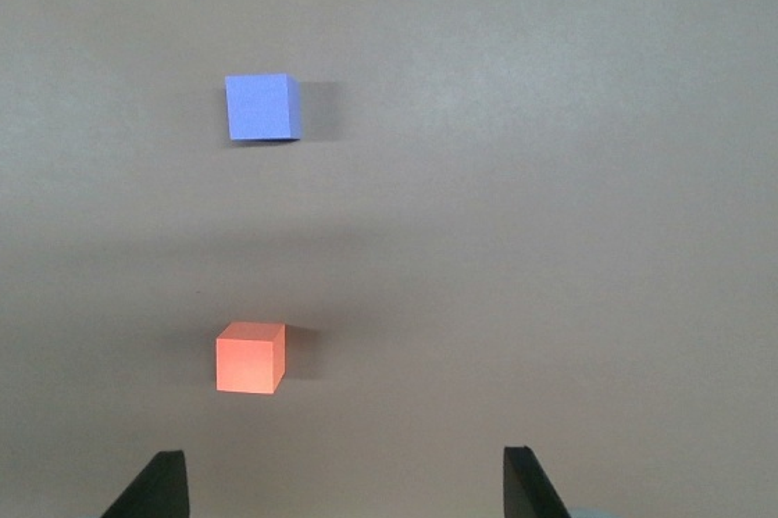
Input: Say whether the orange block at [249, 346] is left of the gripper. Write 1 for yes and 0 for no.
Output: 1
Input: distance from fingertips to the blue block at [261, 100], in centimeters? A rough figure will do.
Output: About 43 cm.
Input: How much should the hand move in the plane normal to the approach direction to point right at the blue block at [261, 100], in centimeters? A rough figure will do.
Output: Left by 10 cm / up by 17 cm.
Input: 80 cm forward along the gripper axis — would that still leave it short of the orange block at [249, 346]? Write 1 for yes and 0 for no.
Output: 0
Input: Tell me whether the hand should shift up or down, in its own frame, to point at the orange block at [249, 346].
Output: Down.
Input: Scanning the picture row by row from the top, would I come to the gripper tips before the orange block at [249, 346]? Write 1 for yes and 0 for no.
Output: 0.
